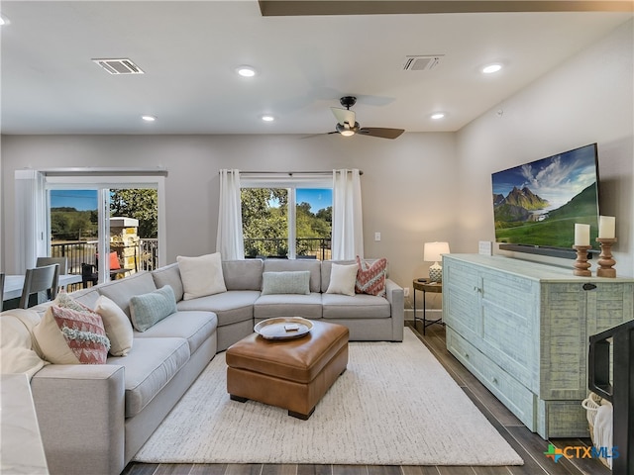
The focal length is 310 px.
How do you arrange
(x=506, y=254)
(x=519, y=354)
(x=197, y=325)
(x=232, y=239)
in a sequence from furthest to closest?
1. (x=232, y=239)
2. (x=506, y=254)
3. (x=197, y=325)
4. (x=519, y=354)

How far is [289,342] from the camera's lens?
2387 mm

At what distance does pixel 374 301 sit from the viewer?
11.7 feet

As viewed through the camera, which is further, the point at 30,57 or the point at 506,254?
the point at 506,254

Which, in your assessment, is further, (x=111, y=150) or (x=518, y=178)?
(x=111, y=150)

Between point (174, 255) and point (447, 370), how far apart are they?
12.6ft

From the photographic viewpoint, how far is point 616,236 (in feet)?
6.82

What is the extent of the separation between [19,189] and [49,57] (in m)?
2.99

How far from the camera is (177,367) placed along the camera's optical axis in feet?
7.25

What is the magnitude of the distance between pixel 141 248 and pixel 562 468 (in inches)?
205

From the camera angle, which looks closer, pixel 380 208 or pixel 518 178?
pixel 518 178

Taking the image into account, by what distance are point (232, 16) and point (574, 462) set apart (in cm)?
335

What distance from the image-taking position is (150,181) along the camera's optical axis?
4.49 meters

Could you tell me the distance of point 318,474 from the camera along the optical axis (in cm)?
169

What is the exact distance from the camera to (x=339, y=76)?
2682 mm

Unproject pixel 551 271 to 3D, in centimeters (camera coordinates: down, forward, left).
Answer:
(24, 220, -167)

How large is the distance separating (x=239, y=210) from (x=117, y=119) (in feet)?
5.97

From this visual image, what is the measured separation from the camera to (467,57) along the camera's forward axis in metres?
2.40

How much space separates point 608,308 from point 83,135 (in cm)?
606

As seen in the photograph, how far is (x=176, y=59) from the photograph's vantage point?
240cm

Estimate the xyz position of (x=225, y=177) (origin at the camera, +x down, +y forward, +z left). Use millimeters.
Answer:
(-852, 4383, 1303)

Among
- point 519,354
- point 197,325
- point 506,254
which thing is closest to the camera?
point 519,354

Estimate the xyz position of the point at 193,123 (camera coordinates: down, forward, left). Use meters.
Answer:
(-1.47, 3.95, 1.58)
